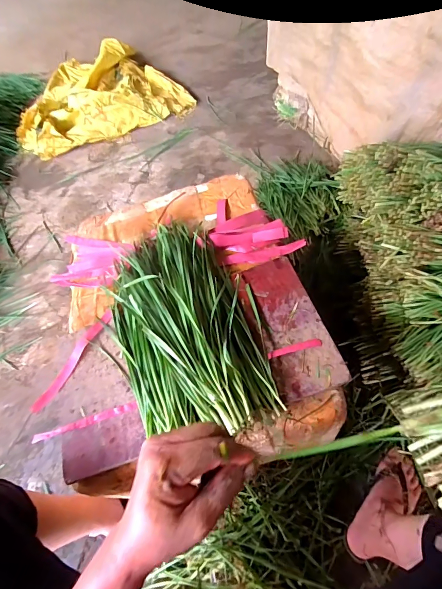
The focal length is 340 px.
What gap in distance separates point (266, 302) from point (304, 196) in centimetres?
56.3

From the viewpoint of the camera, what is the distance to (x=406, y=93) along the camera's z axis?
0.715m

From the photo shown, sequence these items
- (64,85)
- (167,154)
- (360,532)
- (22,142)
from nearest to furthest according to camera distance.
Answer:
(360,532)
(167,154)
(22,142)
(64,85)

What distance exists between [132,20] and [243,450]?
2.543m

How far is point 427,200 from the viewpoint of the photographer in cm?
58.7

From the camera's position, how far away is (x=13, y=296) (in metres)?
1.108

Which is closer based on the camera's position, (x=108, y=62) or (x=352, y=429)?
(x=352, y=429)

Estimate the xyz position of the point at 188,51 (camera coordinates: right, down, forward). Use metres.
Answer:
(-0.170, -1.288, 1.793)

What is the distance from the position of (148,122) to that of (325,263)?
3.490ft

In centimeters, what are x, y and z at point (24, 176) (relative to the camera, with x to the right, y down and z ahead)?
(-83.3, -49.9, 143.7)

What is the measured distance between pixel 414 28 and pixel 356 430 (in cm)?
84.2

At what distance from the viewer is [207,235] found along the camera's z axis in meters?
0.674

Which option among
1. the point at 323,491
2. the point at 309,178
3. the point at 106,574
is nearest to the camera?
the point at 106,574

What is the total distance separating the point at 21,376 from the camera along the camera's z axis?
3.091 feet

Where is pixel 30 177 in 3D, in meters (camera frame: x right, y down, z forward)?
(-0.802, -0.492, 1.424)

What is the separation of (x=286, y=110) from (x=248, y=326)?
1.077 m

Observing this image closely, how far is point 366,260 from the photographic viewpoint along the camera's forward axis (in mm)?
741

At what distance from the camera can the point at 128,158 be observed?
54.52 inches

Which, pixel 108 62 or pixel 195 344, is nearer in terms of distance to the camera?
pixel 195 344

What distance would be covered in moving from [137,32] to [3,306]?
1.801 meters

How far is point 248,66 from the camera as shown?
63.41 inches

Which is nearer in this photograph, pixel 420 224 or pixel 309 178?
pixel 420 224

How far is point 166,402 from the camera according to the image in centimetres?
49.7
